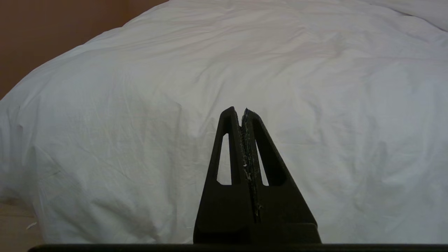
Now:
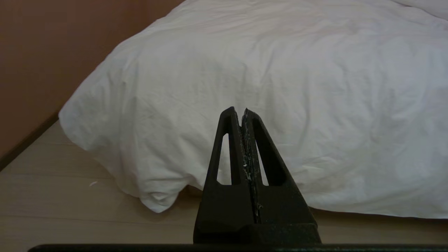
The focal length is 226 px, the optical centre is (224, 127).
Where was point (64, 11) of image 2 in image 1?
[20, 16]
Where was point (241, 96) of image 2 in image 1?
[174, 148]
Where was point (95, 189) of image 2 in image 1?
[32, 232]
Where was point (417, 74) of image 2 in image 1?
[418, 121]
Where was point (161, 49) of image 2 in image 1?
[74, 81]
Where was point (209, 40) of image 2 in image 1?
[140, 67]
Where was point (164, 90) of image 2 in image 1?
[72, 138]
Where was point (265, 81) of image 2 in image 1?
[205, 130]
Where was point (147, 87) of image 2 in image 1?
[50, 133]
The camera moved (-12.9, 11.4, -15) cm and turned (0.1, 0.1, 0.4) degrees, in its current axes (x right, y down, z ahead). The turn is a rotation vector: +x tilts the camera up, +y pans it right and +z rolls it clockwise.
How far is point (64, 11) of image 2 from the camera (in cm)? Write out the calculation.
Match in image 1: (20, 16)
Lens distortion: small
Corrected for the turn = (20, 16) rotated by (-0.1, -0.1, -0.4) degrees = (19, 18)
Parallax in x = 19 − 64 = -45 px
Pixels from centre = 19 − 224 = -205 px
Depth = (focal length × move right − pixels from centre × move ahead) ÷ parallax = (226 × (-12.9) − (-205) × (-15)) ÷ (-45) = (-2915.4 − 3075) ÷ (-45) = -5990.4 ÷ (-45) = 133.1 cm
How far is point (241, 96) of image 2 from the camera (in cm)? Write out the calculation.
Match in image 1: (174, 148)
Lens distortion: small
Corrected for the turn = (174, 148) rotated by (-0.1, -0.1, -0.4) degrees = (174, 149)
Parallax in x = 174 − 241 = -67 px
Pixels from centre = 174 − 224 = -50 px
Depth = (focal length × move right − pixels from centre × move ahead) ÷ parallax = (226 × (-12.9) − (-50) × (-15)) ÷ (-67) = (-2915.4 − 750) ÷ (-67) = -3665.4 ÷ (-67) = 54.7 cm
